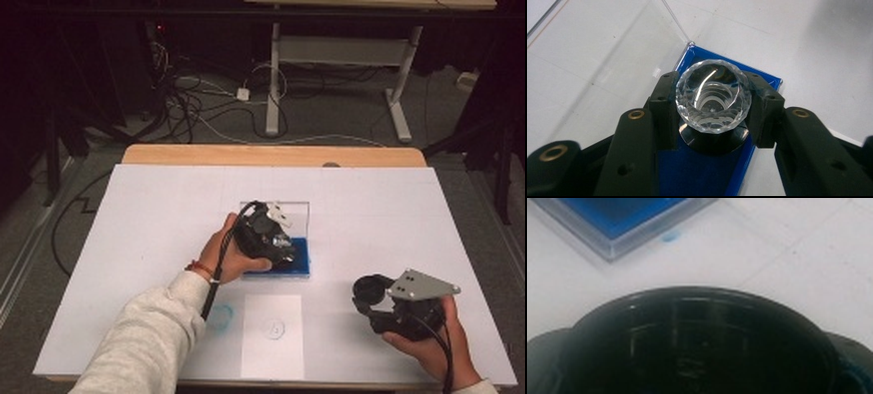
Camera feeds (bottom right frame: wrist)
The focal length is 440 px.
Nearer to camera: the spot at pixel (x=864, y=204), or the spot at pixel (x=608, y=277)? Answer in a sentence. Looking at the spot at pixel (x=864, y=204) and the spot at pixel (x=608, y=277), the camera sits closer to the spot at pixel (x=608, y=277).
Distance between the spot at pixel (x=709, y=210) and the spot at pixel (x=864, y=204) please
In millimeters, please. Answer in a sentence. Taking depth into account, the spot at pixel (x=709, y=210) and the spot at pixel (x=864, y=204) are 102 millimeters apart.
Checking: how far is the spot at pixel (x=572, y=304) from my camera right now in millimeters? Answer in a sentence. The spot at pixel (x=572, y=304) sits 190 millimeters from the camera.
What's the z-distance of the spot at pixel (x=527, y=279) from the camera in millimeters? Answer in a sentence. As far as I can tell, the spot at pixel (x=527, y=279) is 195 millimeters from the camera.
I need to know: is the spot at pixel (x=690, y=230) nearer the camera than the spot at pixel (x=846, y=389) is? nope
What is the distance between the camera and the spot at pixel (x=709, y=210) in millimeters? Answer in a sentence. The range from the camera to the spot at pixel (x=709, y=210) is 255 millimeters.
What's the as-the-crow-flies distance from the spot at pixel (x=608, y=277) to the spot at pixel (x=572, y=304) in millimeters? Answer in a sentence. The spot at pixel (x=572, y=304) lies at a distance from the spot at pixel (x=608, y=277) of about 24 millimeters.
